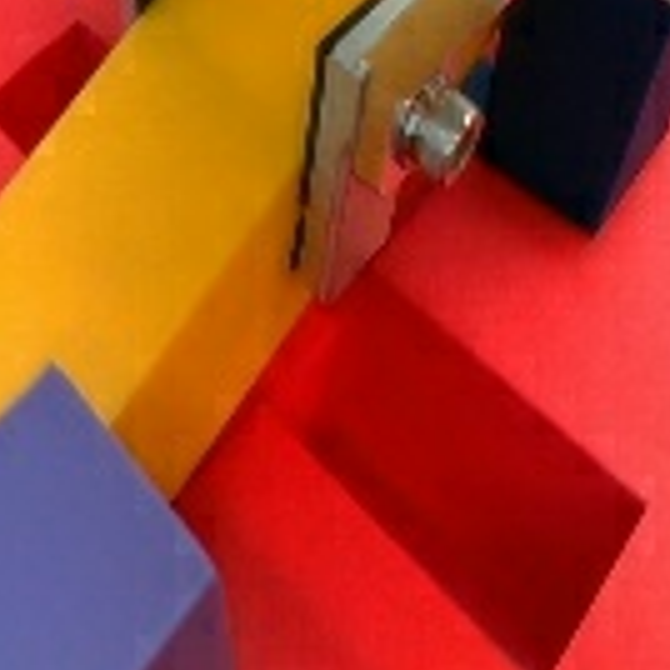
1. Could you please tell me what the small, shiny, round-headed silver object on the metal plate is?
It looks like a metal screw or bolt.
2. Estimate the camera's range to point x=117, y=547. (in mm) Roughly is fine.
83
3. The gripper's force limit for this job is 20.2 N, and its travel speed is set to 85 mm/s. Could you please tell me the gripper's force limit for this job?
20.2 N
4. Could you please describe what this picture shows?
It is a close-up of a bright red surface with a dark rectangular area, crossed by a yellow bar with a metal plate at its end, with a purple block and a dark blue block nearby.
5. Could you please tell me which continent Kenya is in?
Kenya is in Africa.
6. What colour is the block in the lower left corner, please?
The block is purple.
